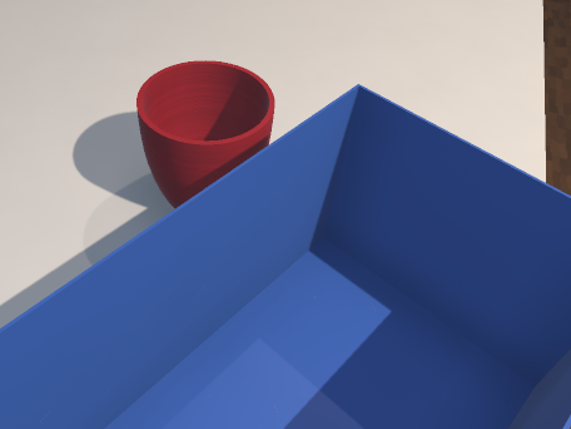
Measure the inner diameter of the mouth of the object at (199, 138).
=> Approximately 8.7 cm
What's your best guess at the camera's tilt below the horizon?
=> Approximately 47 degrees
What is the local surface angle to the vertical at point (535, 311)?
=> Approximately 0 degrees
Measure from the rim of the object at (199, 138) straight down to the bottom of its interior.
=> Approximately 7.8 cm
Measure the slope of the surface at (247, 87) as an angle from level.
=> Approximately 89 degrees
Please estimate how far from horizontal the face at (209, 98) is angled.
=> Approximately 86 degrees
